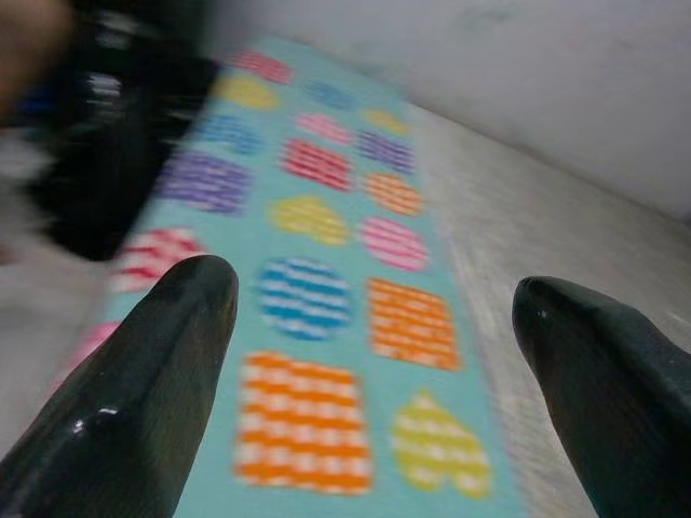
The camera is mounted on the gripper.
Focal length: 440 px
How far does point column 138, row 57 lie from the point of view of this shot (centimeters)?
The depth is 92.4 cm.
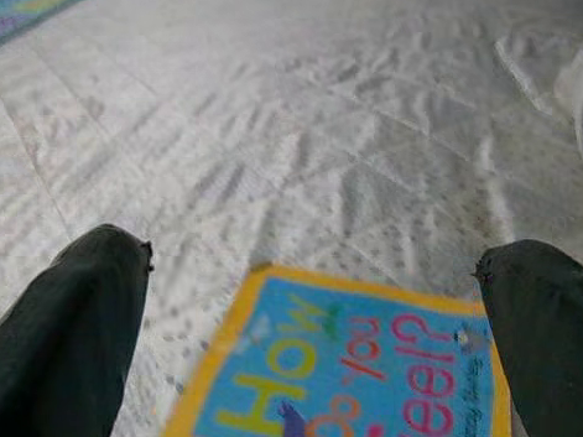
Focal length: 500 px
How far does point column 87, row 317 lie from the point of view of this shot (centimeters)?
The depth is 6.8 cm.
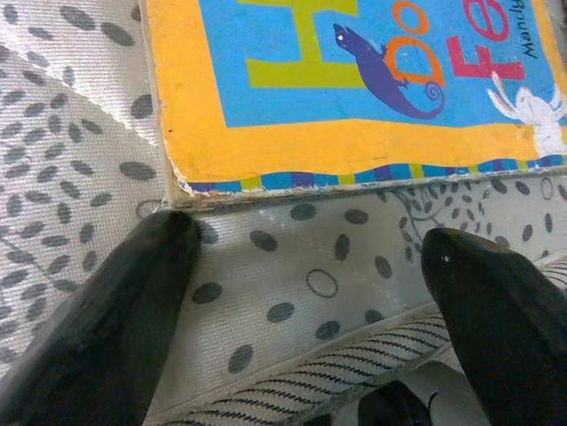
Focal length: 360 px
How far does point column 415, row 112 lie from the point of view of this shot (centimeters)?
The depth is 12.4 cm.
